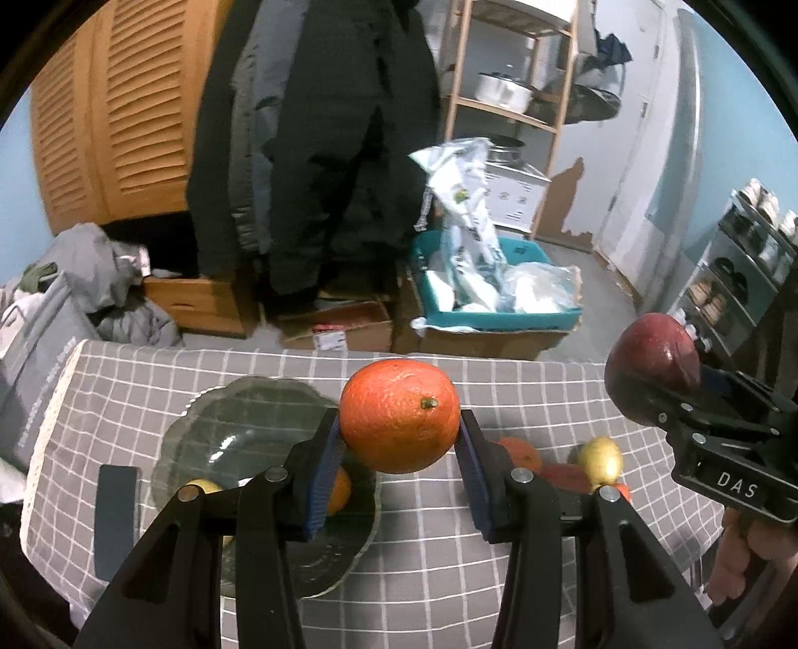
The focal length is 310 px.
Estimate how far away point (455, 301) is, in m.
0.613
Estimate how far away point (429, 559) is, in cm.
23.5
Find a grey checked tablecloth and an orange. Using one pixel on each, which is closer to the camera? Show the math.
Grey checked tablecloth: pixel (439, 574), depth ≈ 22.5 cm
Orange: pixel (399, 417), depth ≈ 9.2 cm
Compare the depths: 9.2 < 22.5
Closer: orange
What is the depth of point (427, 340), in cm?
57.3
